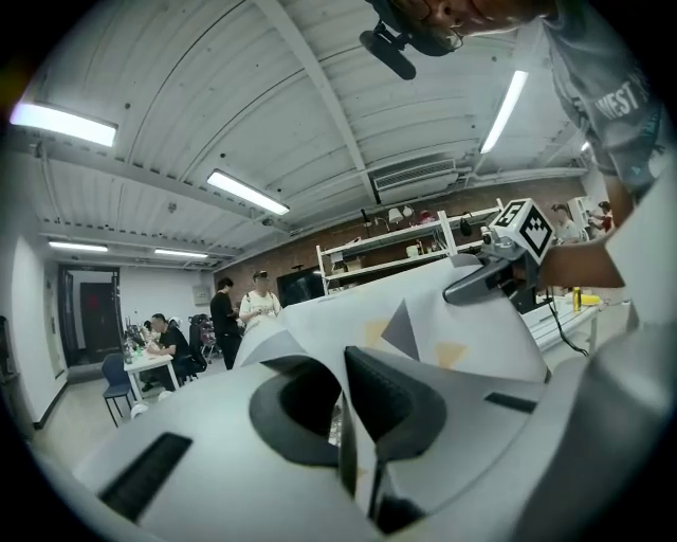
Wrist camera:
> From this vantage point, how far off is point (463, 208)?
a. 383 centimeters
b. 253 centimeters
b
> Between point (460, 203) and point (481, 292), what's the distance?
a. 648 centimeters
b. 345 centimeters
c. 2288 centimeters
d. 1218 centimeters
b
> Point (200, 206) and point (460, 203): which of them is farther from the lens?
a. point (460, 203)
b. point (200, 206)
a
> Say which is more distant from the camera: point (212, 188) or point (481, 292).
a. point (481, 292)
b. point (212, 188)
b
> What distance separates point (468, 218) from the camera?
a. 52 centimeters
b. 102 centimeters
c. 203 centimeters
c
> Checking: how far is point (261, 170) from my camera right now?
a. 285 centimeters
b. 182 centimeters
b
